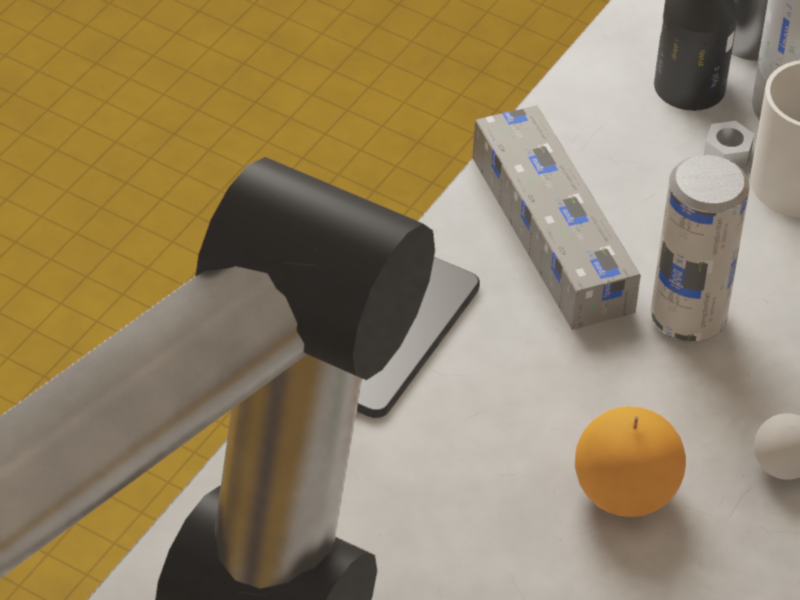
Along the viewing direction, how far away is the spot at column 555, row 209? approx. 2.09 m
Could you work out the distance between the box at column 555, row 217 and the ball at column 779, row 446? approx. 0.24 m
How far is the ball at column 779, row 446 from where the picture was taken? approx. 1.95 m
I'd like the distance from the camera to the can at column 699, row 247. approx. 1.99 m
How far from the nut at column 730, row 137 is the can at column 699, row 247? approx. 0.22 m
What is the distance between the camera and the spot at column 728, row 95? approx. 2.24 m
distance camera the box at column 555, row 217 approx. 2.09 m
